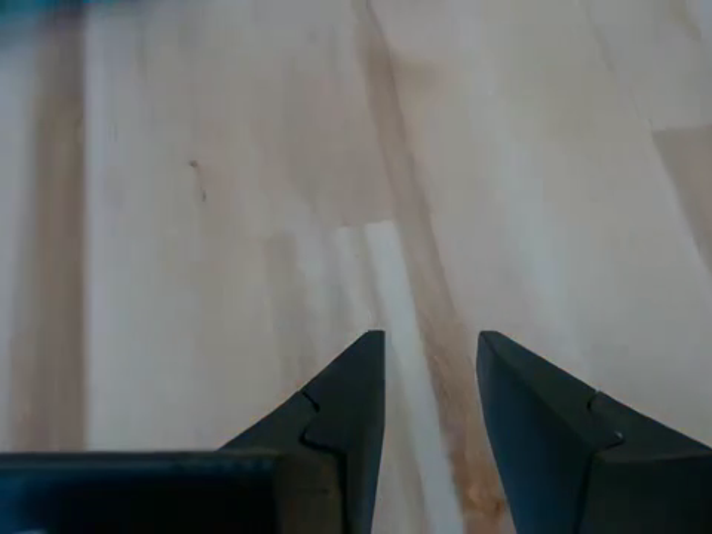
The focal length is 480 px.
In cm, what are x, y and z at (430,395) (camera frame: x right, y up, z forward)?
(2.0, -3.4, 12.5)

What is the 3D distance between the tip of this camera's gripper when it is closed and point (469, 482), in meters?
0.037

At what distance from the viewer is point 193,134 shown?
0.496 feet

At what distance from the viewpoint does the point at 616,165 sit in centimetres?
15.1

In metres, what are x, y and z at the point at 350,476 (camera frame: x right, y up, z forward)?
(-0.001, -0.027, 0.062)

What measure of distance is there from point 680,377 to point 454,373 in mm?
65

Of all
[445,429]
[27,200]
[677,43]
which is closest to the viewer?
[445,429]

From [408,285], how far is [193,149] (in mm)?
77

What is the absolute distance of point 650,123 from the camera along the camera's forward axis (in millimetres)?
157

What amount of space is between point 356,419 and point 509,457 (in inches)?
1.38

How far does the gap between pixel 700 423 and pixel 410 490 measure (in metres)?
0.082

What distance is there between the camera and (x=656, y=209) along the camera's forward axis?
0.146 meters

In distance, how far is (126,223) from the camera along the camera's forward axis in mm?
141

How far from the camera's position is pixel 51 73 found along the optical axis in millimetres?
158

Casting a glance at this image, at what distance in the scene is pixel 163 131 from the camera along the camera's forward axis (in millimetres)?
151

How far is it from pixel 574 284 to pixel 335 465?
107 mm

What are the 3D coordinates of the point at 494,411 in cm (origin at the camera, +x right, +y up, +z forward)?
(2.7, -2.8, 9.1)

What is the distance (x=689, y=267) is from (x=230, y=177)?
14.2 cm

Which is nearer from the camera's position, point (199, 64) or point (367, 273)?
point (367, 273)

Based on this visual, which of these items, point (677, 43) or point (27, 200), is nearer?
point (27, 200)

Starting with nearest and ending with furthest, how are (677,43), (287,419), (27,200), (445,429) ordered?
(287,419) → (445,429) → (27,200) → (677,43)

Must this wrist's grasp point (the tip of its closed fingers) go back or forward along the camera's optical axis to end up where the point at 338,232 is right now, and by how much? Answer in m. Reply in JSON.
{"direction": "forward", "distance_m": 0.033}

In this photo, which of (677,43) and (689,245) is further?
(677,43)

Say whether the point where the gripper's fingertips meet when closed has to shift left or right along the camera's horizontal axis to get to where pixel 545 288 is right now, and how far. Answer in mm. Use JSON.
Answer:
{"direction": "right", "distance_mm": 36}

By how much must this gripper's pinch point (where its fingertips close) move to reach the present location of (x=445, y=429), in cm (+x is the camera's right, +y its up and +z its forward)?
(0.4, -2.2, 1.4)

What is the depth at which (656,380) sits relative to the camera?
0.127 metres

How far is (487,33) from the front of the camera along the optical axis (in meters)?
0.168
